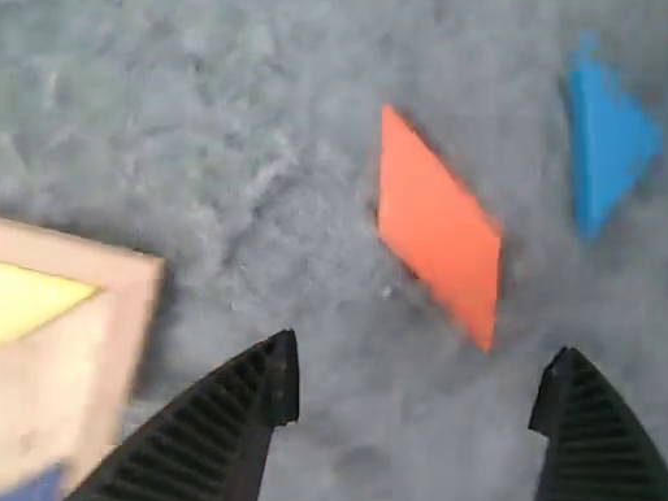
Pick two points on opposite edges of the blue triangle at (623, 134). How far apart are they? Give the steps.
Actual size ~ 2.8 cm
Endpoints: (571, 137), (661, 132)
Apparent size = sqrt((661 - 571)**2 + (137 - 132)**2) = 90 px
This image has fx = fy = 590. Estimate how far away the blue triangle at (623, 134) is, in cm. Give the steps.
Depth = focal length * actual size / apparent size = 590 * 2.8 / 90 = 18.4 cm
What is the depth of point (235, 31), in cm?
16.4
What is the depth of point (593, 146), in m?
0.17
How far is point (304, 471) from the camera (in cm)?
18.5
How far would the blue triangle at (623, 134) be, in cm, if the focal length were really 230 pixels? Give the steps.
Depth = focal length * actual size / apparent size = 230 * 2.8 / 90 = 7.2 cm
